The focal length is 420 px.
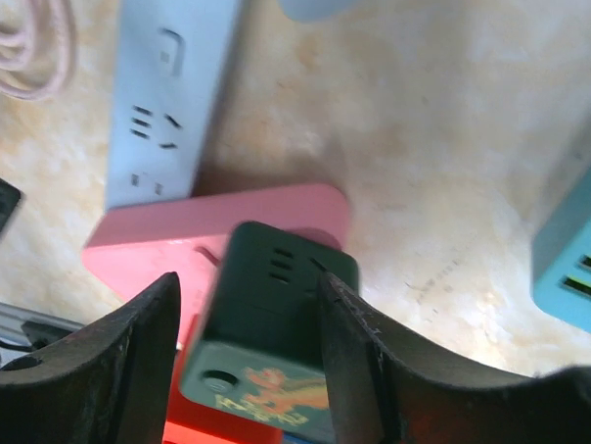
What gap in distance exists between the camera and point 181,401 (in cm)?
18.5

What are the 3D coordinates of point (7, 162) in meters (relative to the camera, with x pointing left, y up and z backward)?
(0.232, 0.048, -0.320)

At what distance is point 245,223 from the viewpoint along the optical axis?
6.62 inches

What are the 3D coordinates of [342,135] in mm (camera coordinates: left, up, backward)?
(-20, 37, -185)

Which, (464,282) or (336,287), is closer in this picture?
(336,287)

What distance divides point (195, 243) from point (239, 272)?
0.043m

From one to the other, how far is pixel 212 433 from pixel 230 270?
0.262 ft

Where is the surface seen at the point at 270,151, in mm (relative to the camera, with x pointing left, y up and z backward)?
(13, 34, -206)

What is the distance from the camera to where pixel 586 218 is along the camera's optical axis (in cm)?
13.4

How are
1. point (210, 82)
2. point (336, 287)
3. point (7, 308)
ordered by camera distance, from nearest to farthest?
1. point (336, 287)
2. point (210, 82)
3. point (7, 308)

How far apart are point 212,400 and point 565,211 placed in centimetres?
14.3

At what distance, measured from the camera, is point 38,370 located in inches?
2.52

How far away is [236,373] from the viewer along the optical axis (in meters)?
0.143

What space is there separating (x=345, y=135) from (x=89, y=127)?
6.60 inches

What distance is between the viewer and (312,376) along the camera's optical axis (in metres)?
0.137

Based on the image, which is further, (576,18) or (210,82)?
(210,82)

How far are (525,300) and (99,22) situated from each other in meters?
0.243

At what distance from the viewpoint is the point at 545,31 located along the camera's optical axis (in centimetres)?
13.8

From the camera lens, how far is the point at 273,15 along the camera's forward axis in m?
0.171

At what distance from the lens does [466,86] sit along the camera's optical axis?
15.5cm

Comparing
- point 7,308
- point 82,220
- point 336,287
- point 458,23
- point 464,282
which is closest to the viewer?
point 336,287

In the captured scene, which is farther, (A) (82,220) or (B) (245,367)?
(A) (82,220)

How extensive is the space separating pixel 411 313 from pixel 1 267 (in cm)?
44.0
